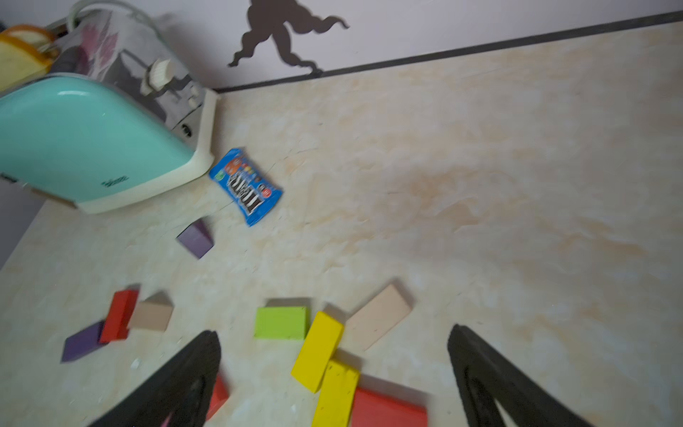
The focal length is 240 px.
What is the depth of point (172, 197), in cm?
41.0
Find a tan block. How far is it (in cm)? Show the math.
Position in the image: (387, 307)
Edge pixels: (353, 338), (402, 297)
Size in the image = sqrt((402 - 353)^2 + (338 - 297)^2) = 64 px
Physical size ≈ 6.1 cm
Depth = focal length * physical size / size in the image = 240 * 6.1 / 64 = 22.9 cm
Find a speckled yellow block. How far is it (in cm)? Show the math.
Position in the image: (323, 337)
Edge pixels: (302, 345), (330, 357)
Size in the image = sqrt((330 - 302)^2 + (357 - 345)^2) = 30 px
Physical size ≈ 3.0 cm
Depth = focal length * physical size / size in the image = 240 * 3.0 / 30 = 24.0 cm
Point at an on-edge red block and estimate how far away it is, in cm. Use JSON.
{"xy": [219, 397], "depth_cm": 24.8}
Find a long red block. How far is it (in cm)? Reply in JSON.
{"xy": [115, 331], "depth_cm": 31.5}
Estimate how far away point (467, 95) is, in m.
0.324
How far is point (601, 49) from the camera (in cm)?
29.4
